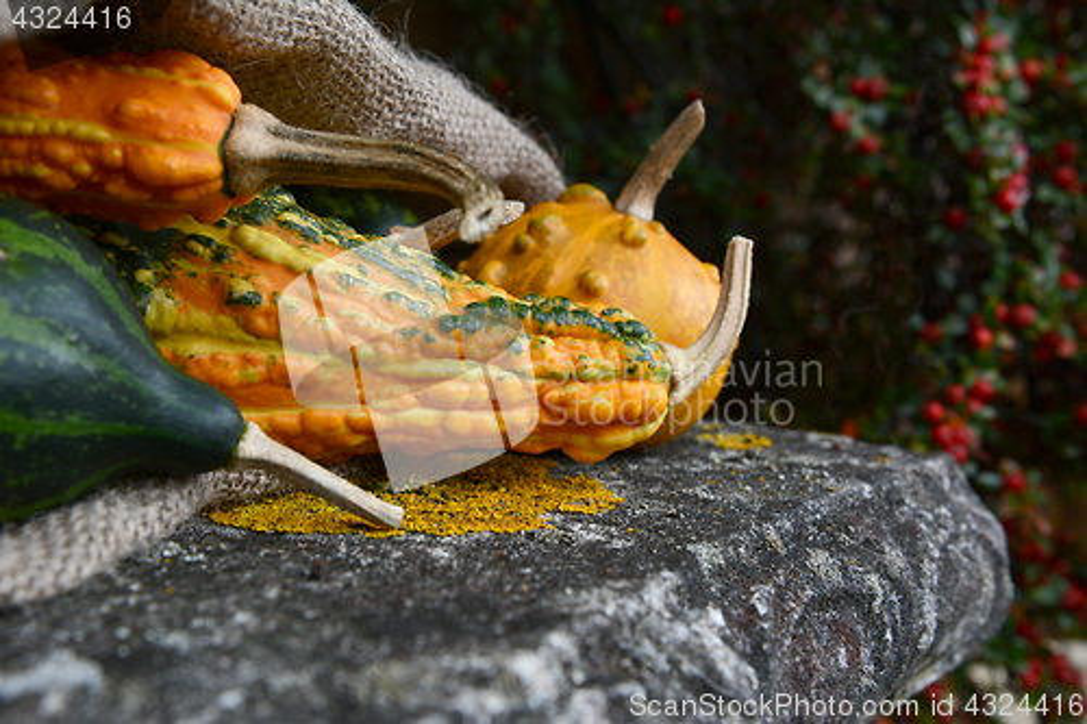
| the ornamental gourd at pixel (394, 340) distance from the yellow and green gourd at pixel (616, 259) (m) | 0.09 |
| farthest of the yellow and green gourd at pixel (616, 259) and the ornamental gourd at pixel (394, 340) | yellow and green gourd |
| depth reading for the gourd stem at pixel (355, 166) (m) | 0.18 |
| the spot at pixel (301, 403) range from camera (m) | 0.20 |
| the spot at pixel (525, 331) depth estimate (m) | 0.22 |
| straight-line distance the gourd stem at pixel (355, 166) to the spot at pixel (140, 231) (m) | 0.05 |
